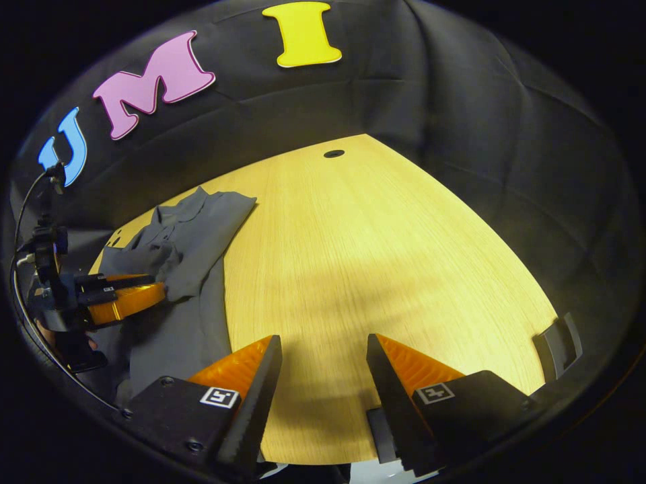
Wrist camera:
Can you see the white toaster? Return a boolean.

false

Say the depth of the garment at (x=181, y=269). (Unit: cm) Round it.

27 cm

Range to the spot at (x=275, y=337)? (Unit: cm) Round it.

14 cm

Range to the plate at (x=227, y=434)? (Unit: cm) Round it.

I can't tell, because I don't see any plate.

